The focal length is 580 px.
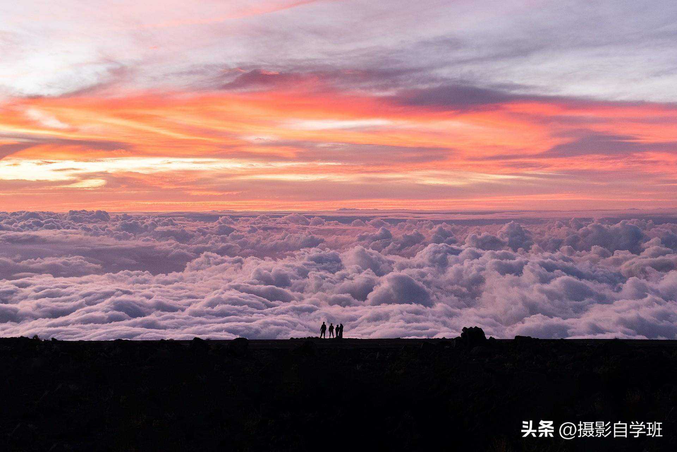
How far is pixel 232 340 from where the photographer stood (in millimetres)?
25172

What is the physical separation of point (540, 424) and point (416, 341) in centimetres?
1718

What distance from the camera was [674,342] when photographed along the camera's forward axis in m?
32.6

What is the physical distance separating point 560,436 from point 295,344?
17.3 m

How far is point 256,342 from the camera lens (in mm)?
31578

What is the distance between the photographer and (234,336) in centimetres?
6341

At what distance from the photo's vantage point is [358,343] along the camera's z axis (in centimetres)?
3134

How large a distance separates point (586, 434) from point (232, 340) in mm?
15611

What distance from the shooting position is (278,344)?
3078 centimetres

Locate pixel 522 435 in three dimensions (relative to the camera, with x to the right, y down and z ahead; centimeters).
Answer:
(502, 573, 1584)

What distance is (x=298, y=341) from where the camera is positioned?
32.2m

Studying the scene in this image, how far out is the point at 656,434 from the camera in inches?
611

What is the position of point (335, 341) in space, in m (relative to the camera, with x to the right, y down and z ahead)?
(-0.17, 6.39, 32.03)

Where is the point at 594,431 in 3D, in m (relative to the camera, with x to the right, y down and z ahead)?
(6.93, 5.54, 15.65)

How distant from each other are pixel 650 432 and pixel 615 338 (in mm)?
11192

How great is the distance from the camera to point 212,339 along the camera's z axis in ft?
113

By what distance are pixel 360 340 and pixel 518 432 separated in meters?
17.1
